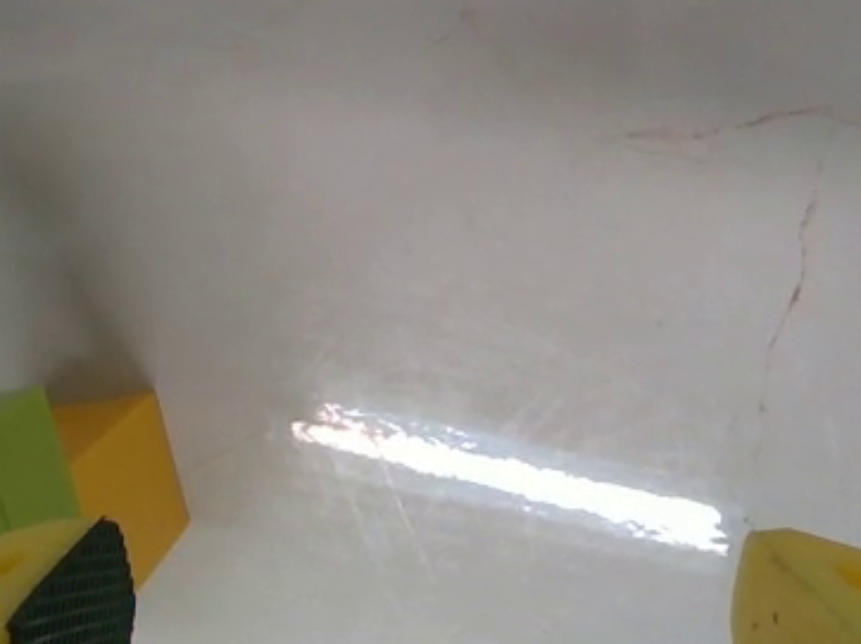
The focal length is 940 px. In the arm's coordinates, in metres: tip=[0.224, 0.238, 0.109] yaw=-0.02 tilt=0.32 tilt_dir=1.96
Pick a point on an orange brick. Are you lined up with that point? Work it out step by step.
Orange brick: pixel (124, 474)
Spot straight below the gripper: (489, 318)
Gap right in the picture: about -0.071 m
Gap up in the picture: about -0.031 m
Picture right, in the arm's axes = (cos(yaw), sin(yaw)) = (cos(-0.02), sin(-0.02)) = (1.000, -0.020)
Picture up, in the arm's axes = (-sin(yaw), cos(yaw)) = (0.020, 1.000)
Move = gap right * picture right + gap up * picture up = -0.071 * (1.000, -0.020) + (-0.031) * (0.020, 1.000) = (-0.072, -0.030) m
Target = tip + move = (0.224, 0.238) + (-0.072, -0.030) = (0.152, 0.208) m
Length of the move = sqrt((-0.072)^2 + (-0.030)^2) = 0.078 m
Lined up (within 0.02 m)? 0.078 >= 0.02, so no
